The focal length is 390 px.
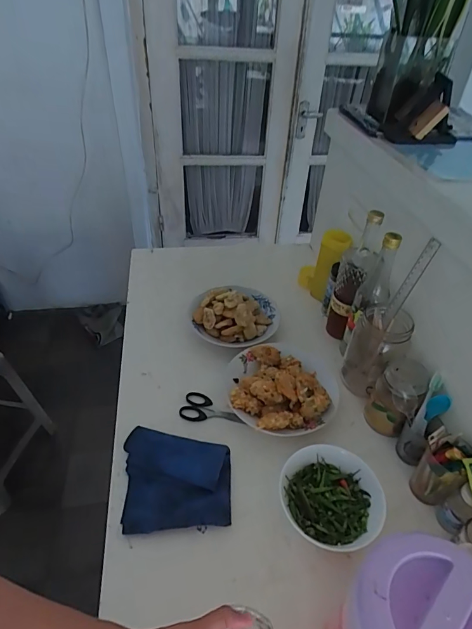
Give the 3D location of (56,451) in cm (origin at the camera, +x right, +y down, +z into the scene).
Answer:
(-68.0, 51.7, 147.8)

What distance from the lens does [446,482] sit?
1.778 ft

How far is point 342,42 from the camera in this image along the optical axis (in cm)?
149.6

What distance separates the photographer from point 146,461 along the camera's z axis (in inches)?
23.99

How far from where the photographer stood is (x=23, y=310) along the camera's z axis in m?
1.903

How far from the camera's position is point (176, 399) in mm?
702

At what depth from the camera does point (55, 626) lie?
0.304 meters

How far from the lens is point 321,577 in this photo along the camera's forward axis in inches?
19.28

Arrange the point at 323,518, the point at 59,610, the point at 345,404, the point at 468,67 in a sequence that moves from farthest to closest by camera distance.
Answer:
the point at 468,67, the point at 345,404, the point at 323,518, the point at 59,610

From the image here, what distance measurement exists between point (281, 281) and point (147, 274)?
40.0 centimetres

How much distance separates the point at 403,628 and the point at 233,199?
1.815 metres

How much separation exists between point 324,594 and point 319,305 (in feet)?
1.923

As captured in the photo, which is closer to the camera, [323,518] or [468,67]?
[323,518]

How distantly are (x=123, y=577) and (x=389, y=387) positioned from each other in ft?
1.512

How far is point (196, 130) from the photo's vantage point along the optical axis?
181.4cm

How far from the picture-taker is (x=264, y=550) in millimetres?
521

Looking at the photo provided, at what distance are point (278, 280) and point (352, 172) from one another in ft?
1.179

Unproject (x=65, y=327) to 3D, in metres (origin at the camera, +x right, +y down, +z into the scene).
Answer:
(-0.799, 0.061, 1.826)

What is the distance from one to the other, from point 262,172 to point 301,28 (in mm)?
555

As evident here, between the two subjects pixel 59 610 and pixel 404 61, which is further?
pixel 404 61

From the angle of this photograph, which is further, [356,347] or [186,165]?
[186,165]

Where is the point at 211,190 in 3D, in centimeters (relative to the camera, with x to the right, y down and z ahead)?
(-11.7, -59.3, 186.8)

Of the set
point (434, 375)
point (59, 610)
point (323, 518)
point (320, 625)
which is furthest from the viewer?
point (434, 375)
